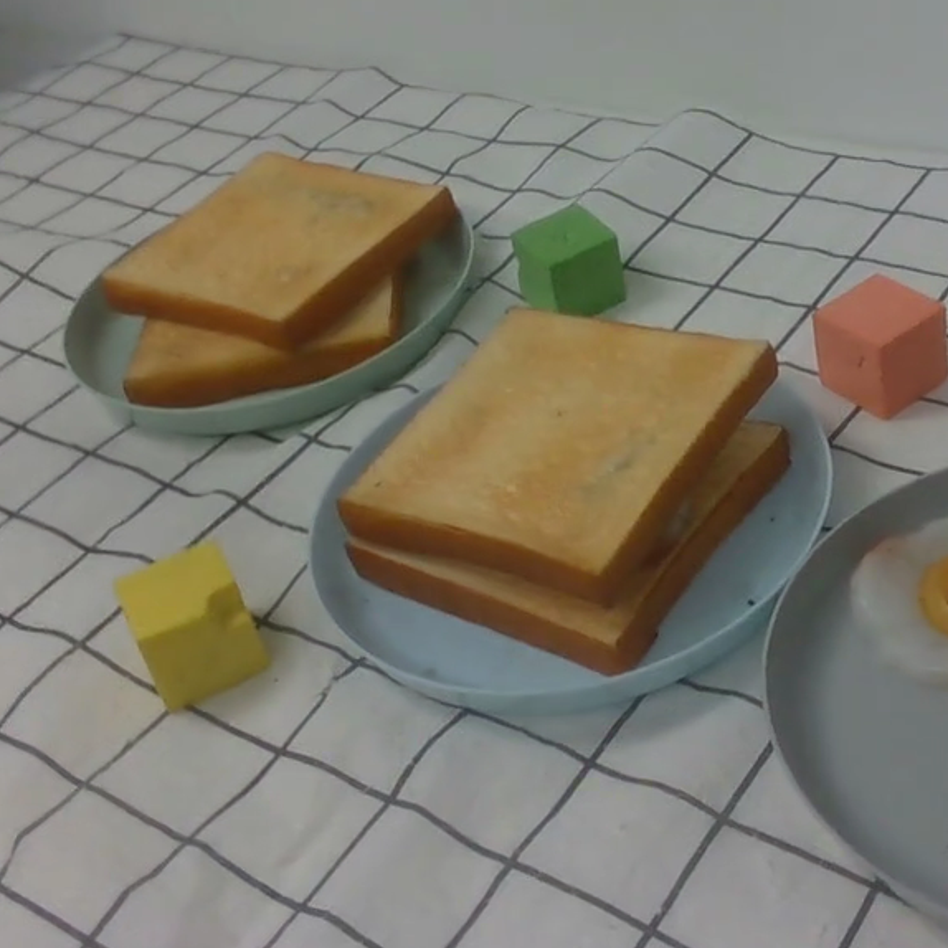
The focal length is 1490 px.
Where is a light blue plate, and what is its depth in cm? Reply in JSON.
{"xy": [456, 659], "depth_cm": 50.4}
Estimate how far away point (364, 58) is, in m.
0.896
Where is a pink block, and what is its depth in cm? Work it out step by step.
Position in the image: (882, 350)
Edge pixels: (823, 384), (941, 305)
Apparent size = √((941 − 823)² + (384 − 305)²) = 142 px
Real size ≈ 5.5 cm
Distance = focal length × real size ÷ apparent size = 1490 × 5.5 ÷ 142 = 57.7 cm
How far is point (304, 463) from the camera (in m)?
0.605
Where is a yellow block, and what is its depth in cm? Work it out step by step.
Position in the image: (184, 610)
Edge pixels: (162, 560), (221, 690)
Apparent size = √((221 − 162)² + (690 − 560)²) = 143 px
Real size ≈ 4.9 cm
Distance = focal length × real size ÷ apparent size = 1490 × 4.9 ÷ 143 = 51.1 cm
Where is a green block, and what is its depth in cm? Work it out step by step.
Position in the image: (567, 246)
Edge pixels: (518, 270), (619, 253)
Apparent size = √((619 − 518)² + (270 − 253)²) = 102 px
Real size ≈ 4.4 cm
Distance = focal length × real size ÷ apparent size = 1490 × 4.4 ÷ 102 = 64.3 cm
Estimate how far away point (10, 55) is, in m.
1.110
